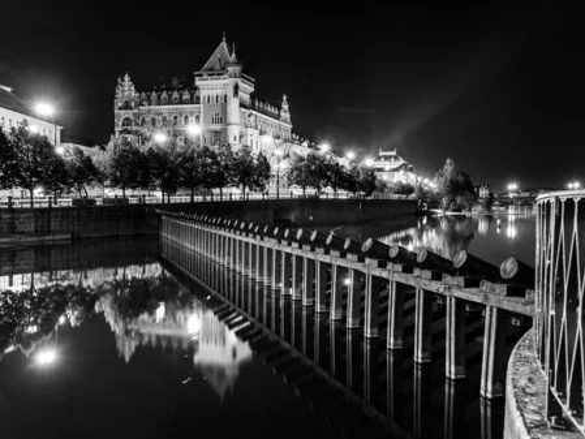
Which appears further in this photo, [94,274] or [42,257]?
[42,257]

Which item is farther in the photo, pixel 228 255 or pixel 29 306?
pixel 228 255

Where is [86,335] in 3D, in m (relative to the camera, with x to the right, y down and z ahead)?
(-8.40, 4.73, 24.45)

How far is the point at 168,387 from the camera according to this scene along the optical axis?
17638mm

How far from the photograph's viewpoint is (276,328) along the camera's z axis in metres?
23.3

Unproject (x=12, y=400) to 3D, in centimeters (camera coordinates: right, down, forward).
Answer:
(-784, 507, 1669)

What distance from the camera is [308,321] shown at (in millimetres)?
23518

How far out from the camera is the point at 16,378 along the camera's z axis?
18790 millimetres

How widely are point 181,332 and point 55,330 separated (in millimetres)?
5617

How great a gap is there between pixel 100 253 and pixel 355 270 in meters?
35.7

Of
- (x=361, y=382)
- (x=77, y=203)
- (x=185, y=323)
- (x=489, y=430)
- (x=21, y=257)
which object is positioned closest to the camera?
(x=489, y=430)

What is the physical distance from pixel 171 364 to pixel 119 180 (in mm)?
58589

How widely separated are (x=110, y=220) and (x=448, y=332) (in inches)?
2114

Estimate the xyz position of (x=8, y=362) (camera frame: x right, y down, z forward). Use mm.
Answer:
(-9736, 4916, 20433)

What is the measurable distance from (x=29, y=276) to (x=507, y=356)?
30.3 metres

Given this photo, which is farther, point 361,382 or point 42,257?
point 42,257

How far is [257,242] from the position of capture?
1191 inches

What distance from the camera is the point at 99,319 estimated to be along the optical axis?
89.9ft

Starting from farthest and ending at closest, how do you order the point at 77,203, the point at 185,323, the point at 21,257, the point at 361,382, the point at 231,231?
the point at 77,203
the point at 21,257
the point at 231,231
the point at 185,323
the point at 361,382

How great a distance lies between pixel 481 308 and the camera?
20658 mm

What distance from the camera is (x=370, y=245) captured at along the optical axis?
65.5 ft

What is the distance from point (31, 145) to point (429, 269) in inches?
2305

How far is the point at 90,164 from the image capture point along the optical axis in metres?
71.6
